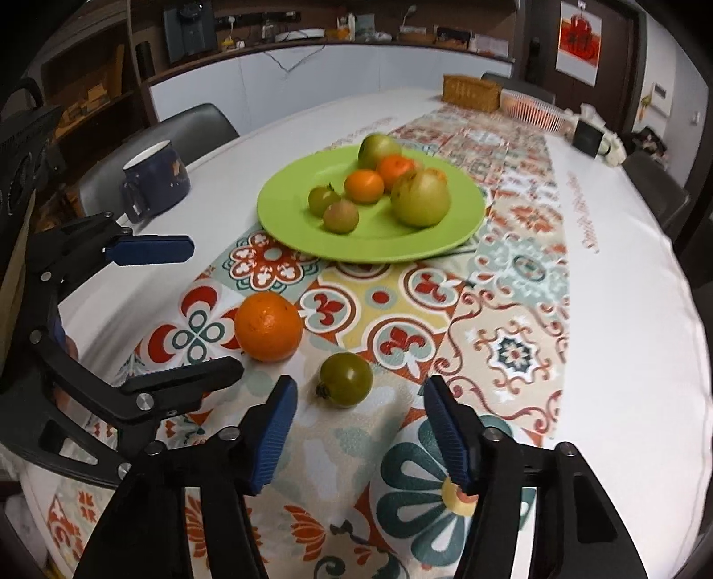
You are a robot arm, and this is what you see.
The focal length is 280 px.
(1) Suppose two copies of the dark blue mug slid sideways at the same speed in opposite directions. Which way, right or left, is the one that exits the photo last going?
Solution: right
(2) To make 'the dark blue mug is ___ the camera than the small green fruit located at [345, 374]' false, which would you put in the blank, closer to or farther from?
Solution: closer to
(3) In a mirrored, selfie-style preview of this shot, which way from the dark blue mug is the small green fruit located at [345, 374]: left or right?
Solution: left
